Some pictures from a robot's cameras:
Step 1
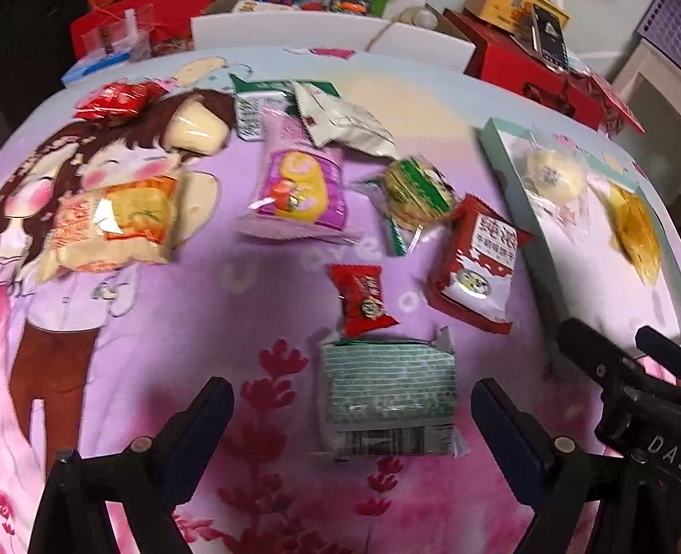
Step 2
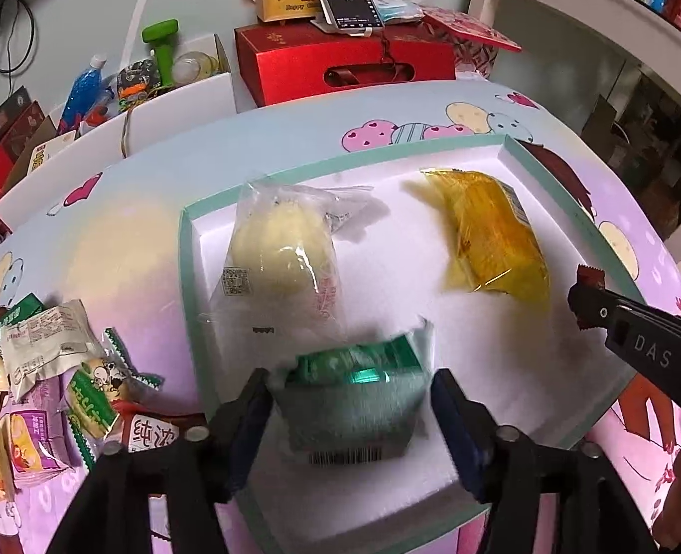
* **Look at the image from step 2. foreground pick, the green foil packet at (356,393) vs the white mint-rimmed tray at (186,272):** The green foil packet.
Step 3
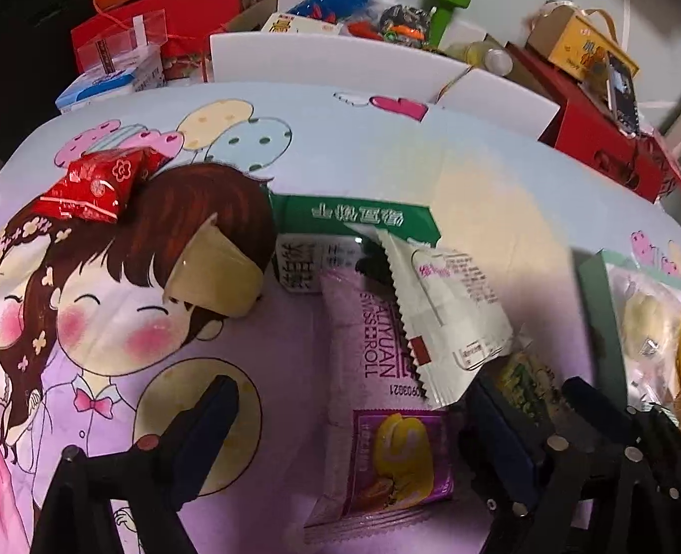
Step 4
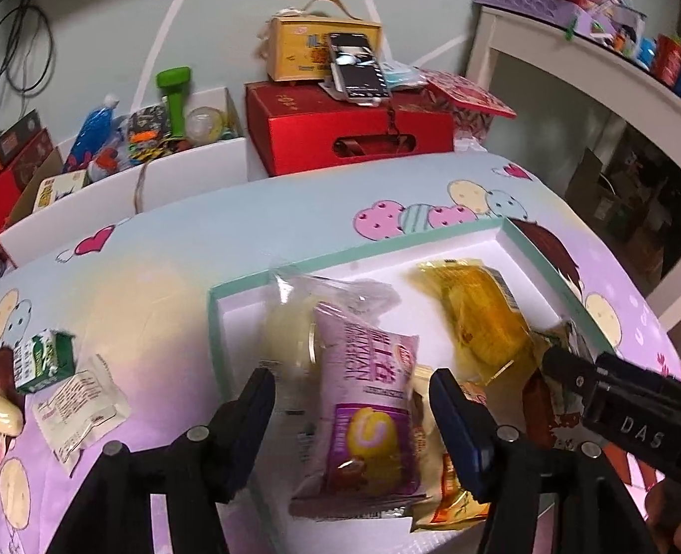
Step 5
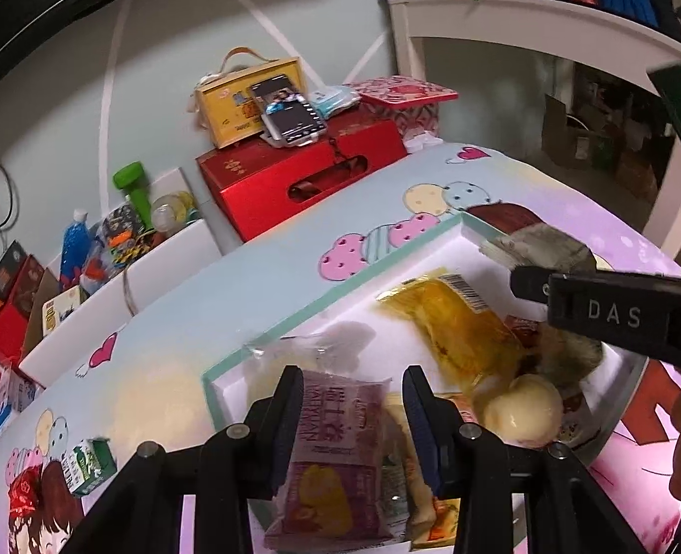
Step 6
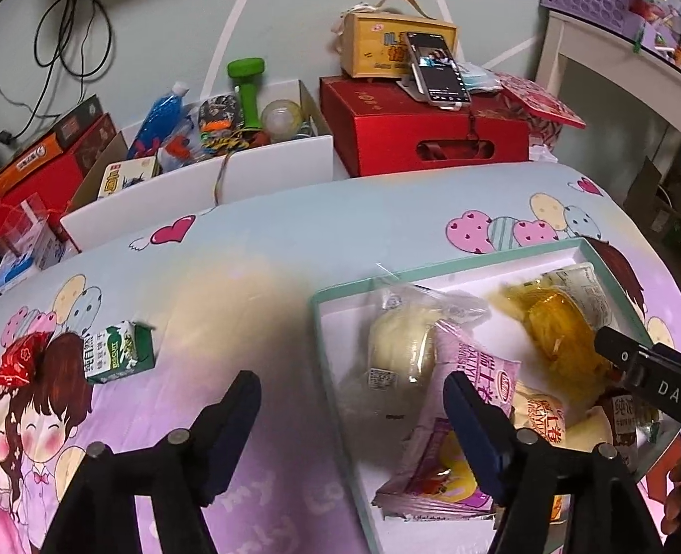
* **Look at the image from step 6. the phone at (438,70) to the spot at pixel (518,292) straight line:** 38.7 cm.
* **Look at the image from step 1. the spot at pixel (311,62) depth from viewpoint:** 28.0 cm.
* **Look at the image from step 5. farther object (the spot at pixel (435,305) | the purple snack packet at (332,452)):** The spot at pixel (435,305).
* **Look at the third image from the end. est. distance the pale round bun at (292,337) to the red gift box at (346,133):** 36.3 cm.
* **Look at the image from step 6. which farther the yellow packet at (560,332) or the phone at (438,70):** The phone.
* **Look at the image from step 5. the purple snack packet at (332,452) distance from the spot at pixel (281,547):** 6.2 cm.
